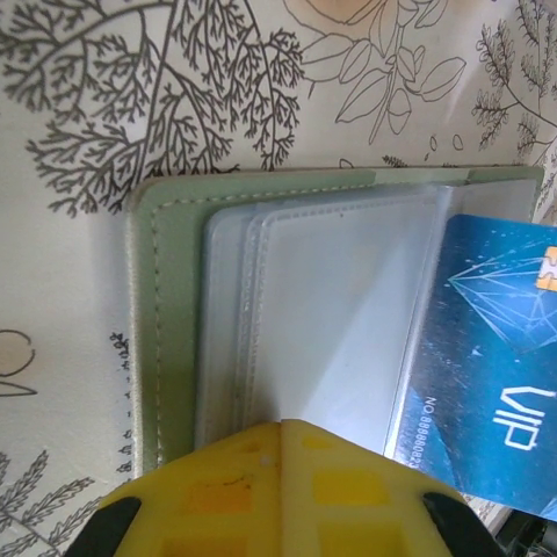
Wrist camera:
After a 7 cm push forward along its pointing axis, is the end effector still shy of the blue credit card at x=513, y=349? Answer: nope
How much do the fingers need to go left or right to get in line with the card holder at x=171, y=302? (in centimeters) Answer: Should be 1.8 cm to the left.
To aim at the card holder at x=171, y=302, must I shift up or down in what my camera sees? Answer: Shift up, then it points at the card holder at x=171, y=302.
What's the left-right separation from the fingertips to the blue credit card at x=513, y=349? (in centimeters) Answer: Close to 6.1 cm to the right.
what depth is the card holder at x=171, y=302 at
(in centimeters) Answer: Depth: 7.4 cm.
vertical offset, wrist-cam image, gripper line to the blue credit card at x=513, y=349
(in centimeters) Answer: Approximately 0.4 cm up.
